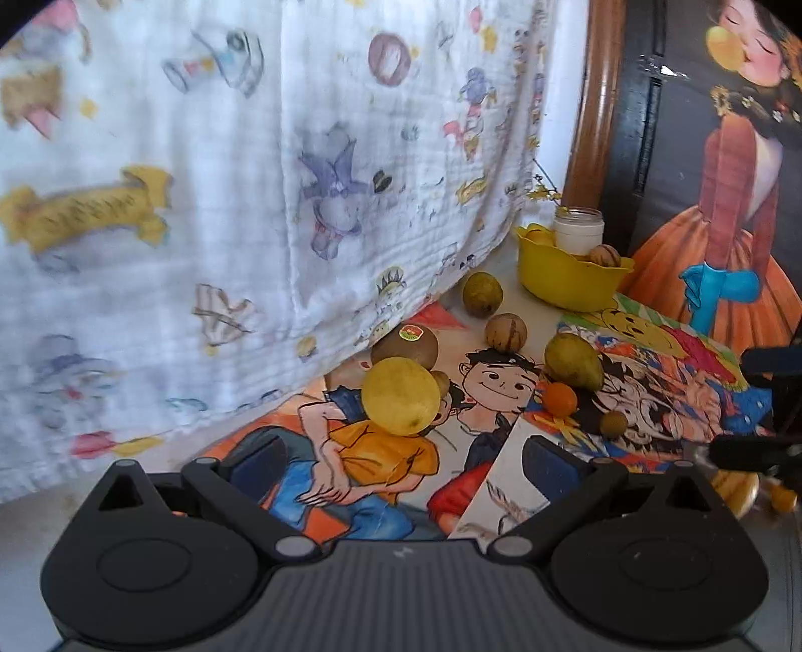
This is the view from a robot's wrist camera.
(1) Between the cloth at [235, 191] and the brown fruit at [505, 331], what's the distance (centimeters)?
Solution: 32.1 cm
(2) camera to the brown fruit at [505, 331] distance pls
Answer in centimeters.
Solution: 39.6 cm
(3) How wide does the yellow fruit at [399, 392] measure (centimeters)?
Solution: 5.7 cm
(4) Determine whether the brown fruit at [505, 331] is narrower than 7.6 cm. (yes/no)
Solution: yes
